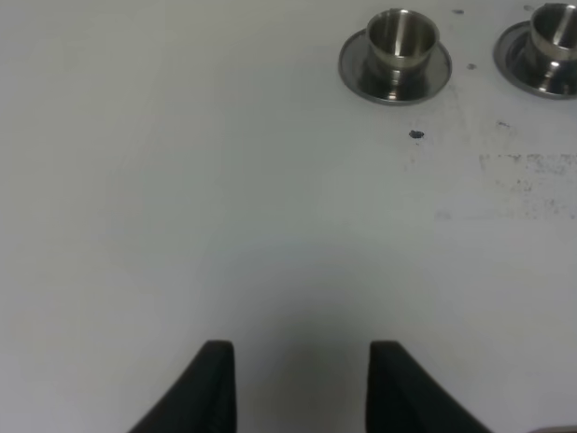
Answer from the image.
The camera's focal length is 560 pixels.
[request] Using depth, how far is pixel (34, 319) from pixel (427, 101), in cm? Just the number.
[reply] 30.8
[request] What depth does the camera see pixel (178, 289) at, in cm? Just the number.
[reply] 33.4
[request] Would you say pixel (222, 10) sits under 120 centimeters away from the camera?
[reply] yep
